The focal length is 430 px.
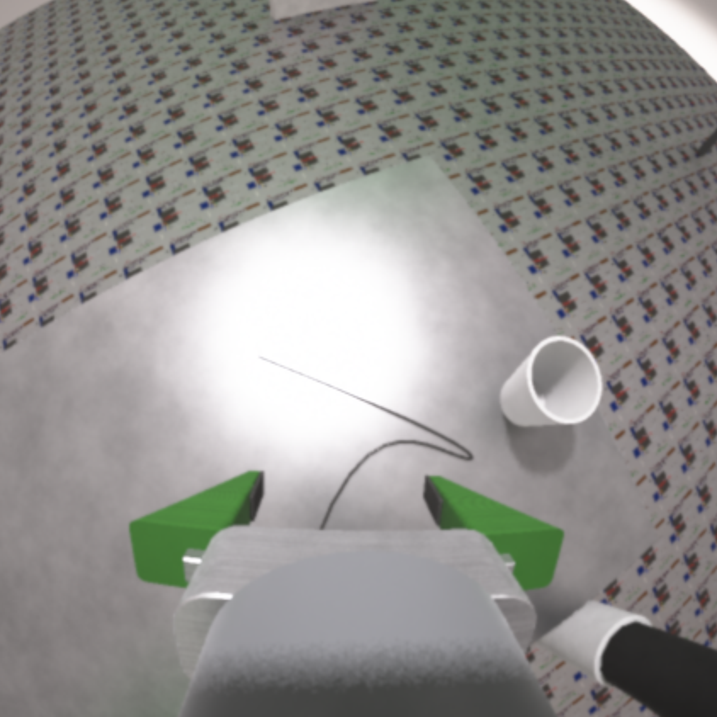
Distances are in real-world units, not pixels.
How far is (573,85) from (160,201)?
2309 mm

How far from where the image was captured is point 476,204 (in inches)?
63.25

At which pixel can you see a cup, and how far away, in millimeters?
(554,386), 415 millimeters

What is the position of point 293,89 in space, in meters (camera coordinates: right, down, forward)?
(-0.292, -1.268, 1.751)

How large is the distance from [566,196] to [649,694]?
1.873 metres

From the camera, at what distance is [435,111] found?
1.764 m

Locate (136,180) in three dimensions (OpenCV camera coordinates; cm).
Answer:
(-91.7, -75.0, 154.2)

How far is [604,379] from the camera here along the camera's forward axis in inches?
56.25

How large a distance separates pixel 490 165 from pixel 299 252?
154.4 centimetres

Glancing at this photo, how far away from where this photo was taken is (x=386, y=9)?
2.063 m

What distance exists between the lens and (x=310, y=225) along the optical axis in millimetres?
479

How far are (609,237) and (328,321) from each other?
1711mm

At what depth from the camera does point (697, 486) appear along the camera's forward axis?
1332 mm

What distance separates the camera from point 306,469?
39.9cm

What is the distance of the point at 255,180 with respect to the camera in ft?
5.138
